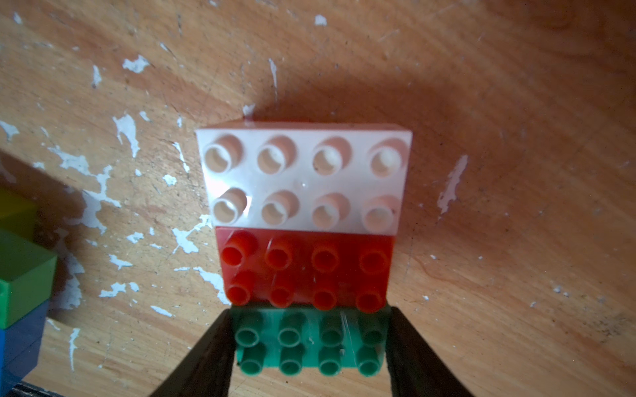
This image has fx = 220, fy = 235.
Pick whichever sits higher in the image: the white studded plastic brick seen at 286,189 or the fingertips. The white studded plastic brick seen at 286,189.
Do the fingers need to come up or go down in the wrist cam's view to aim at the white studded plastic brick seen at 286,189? Up.
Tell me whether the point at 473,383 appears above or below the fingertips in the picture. Below.
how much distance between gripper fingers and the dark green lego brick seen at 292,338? 1.3 centimetres.
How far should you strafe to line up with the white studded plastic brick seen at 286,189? 0.9 centimetres left.
